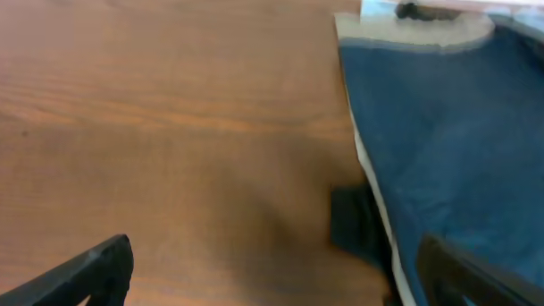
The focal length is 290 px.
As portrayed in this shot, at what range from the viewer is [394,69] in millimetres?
390

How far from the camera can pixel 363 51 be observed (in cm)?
41.2

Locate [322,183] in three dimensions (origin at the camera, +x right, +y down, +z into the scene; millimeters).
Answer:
(52, 32, 298)

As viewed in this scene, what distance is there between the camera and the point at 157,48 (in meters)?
0.390

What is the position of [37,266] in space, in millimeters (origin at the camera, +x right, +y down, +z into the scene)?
(-189, 91, 232)

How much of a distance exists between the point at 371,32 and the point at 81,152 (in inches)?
16.44

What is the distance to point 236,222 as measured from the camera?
0.881ft

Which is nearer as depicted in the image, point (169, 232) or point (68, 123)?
point (169, 232)

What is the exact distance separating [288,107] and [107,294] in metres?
0.292

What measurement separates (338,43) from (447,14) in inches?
8.49

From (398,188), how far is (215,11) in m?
0.375

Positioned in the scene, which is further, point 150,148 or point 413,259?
point 150,148

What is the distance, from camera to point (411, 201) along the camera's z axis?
0.856 ft

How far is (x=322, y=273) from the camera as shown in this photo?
0.251 meters

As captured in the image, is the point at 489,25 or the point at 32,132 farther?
the point at 489,25

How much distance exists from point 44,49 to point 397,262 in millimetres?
474

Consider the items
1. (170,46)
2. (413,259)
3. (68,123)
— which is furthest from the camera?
(170,46)

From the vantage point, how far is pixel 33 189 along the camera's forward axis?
267 millimetres

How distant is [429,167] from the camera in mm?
287

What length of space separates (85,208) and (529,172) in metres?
0.421

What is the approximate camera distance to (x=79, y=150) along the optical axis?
294 millimetres

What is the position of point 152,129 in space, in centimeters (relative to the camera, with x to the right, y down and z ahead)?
(-13.1, -2.6, 31.6)

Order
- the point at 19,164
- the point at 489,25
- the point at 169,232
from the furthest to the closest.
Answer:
the point at 489,25
the point at 19,164
the point at 169,232
